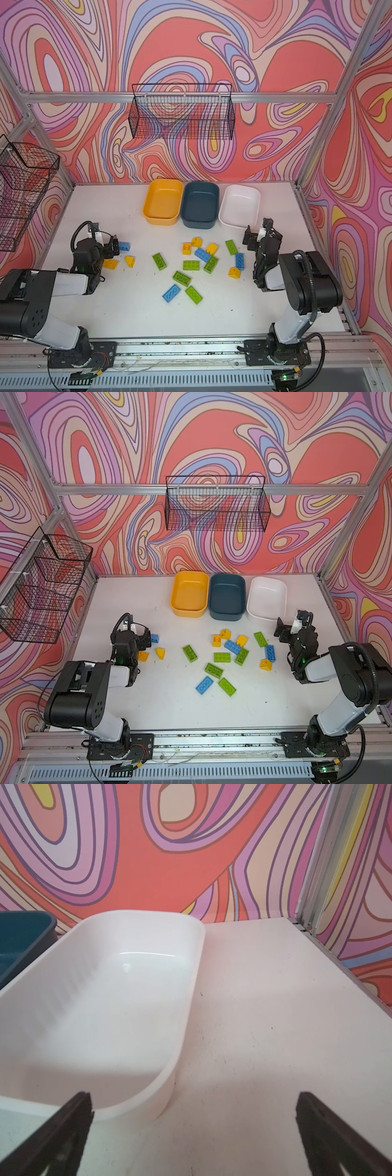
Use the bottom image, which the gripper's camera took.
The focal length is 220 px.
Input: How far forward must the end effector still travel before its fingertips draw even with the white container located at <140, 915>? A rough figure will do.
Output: 0.25 metres in the pointing direction.
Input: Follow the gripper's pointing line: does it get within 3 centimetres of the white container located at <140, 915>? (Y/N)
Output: N
